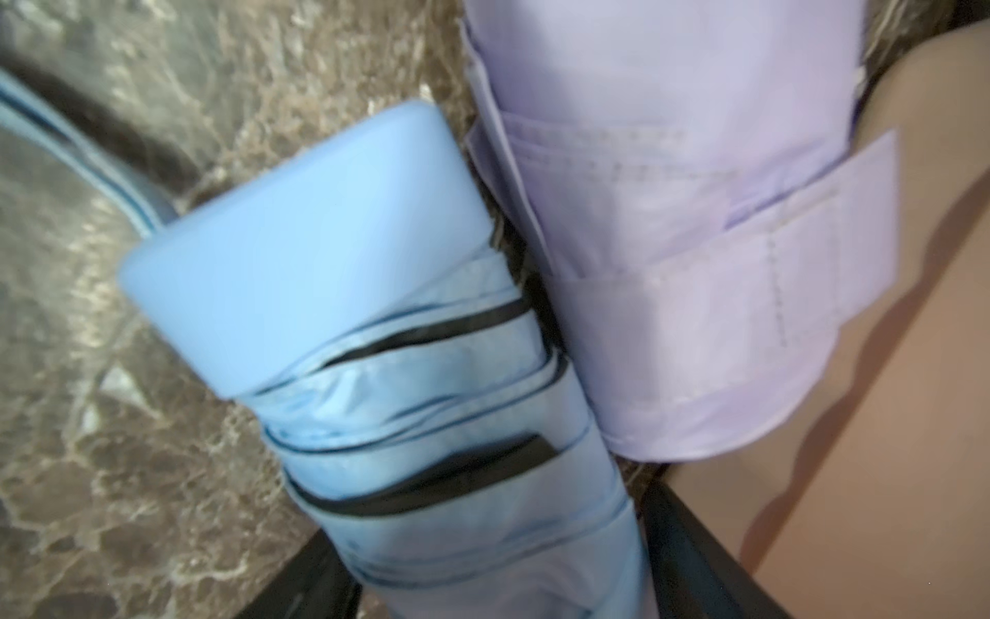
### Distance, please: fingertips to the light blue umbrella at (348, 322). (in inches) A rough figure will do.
~3 in

